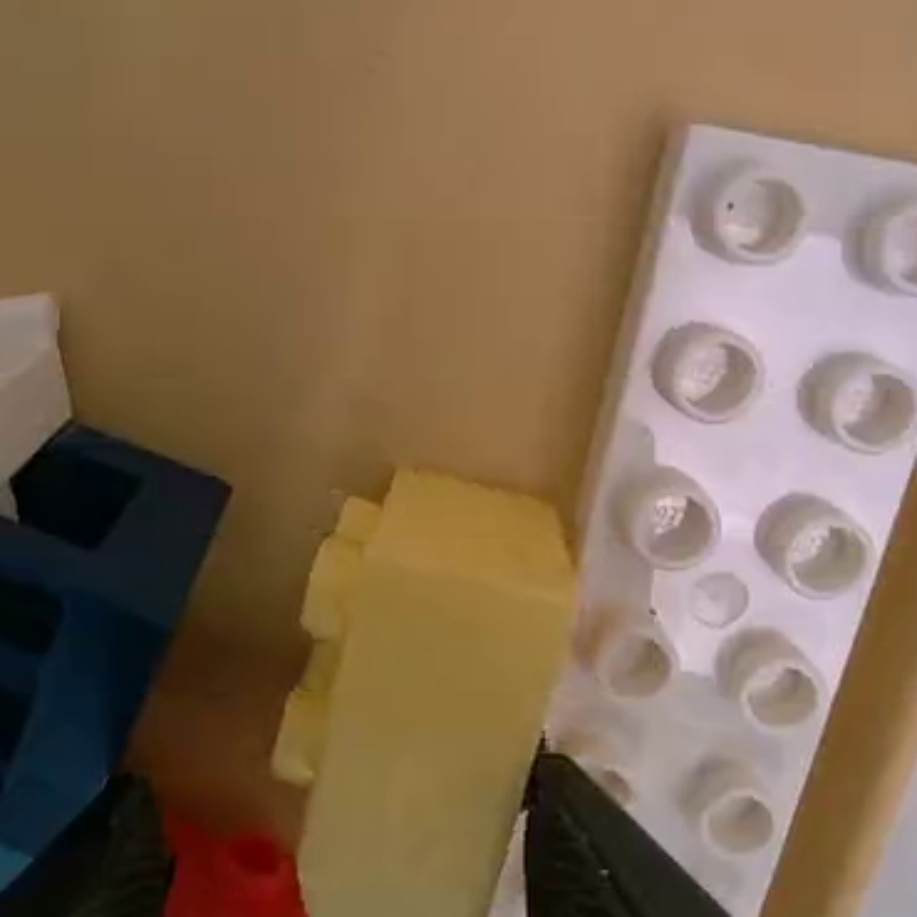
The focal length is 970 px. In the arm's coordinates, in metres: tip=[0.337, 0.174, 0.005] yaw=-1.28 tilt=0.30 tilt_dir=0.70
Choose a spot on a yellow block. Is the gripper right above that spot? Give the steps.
Yellow block: pixel (447, 692)
Where the gripper would land: (343, 813)
Gap right in the image ≈ 0.010 m
Gap up in the image ≈ 0.013 m
Image right, in the arm's axes = (cos(yaw), sin(yaw)) = (cos(-1.28), sin(-1.28)) = (0.287, -0.958)
Image up, in the arm's axes = (-sin(yaw), cos(yaw)) = (0.958, 0.287)
Move = gap right × image right + gap up × image up = 0.010 × (0.287, -0.958) + 0.013 × (0.958, 0.287) = (0.015, -0.006) m
Target = tip + move = (0.337, 0.174) + (0.015, -0.006) = (0.352, 0.168) m
Length of the move = √(0.015² + (-0.006)²) = 0.016 m
Lined up (within 0.02 m)? 0.016 < 0.02, so yes
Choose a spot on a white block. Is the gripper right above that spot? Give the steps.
White block: pixel (772, 442)
Where the gripper would land: (343, 813)
Gap right in the image ≈ 0.045 m
Gap up in the image ≈ 0.034 m
Image right, in the arm's axes = (cos(yaw), sin(yaw)) = (cos(-1.28), sin(-1.28)) = (0.287, -0.958)
Image up, in the arm's axes = (-sin(yaw), cos(yaw)) = (0.958, 0.287)
Move = gap right × image right + gap up × image up = 0.045 × (0.287, -0.958) + 0.034 × (0.958, 0.287) = (0.045, -0.033) m
Target = tip + move = (0.337, 0.174) + (0.045, -0.033) = (0.382, 0.141) m
Length of the move = √(0.045² + (-0.033)²) = 0.056 m
Lined up (within 0.02 m)? 0.056 ≥ 0.02, so no
